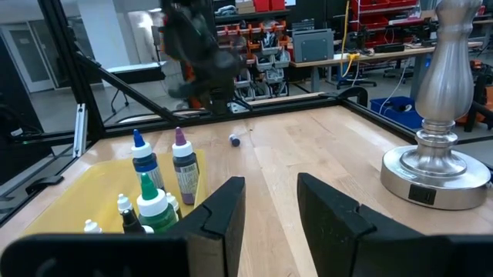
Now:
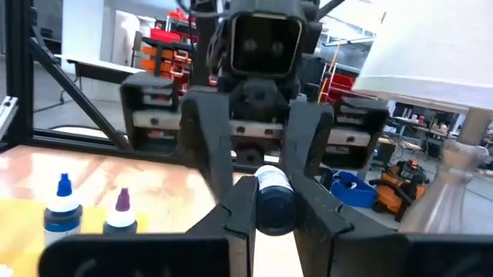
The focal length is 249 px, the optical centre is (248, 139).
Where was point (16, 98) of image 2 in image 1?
[84, 104]
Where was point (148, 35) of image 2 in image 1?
[161, 24]
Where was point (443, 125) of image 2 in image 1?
out of view
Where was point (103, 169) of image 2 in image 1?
[163, 140]
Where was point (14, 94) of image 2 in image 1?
[81, 101]
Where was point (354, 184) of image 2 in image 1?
[409, 106]
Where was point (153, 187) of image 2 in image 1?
[204, 142]
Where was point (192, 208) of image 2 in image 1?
[239, 148]
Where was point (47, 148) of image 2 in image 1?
[118, 137]
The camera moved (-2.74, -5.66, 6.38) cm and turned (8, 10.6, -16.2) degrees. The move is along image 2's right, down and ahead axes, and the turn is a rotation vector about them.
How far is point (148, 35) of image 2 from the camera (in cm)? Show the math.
Match in image 1: (161, 24)
Lens distortion: small
With the camera's turn undone = (161, 24) rotated by (-8, -10.6, 16.2) degrees = (146, 31)
Disparity in y = 31 - 35 = -4 px, too small to triangulate
Depth by eye ~ 240.7 cm
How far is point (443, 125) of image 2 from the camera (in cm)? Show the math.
Match in image 1: out of view, so can't triangulate
Depth by eye ~ 465.8 cm
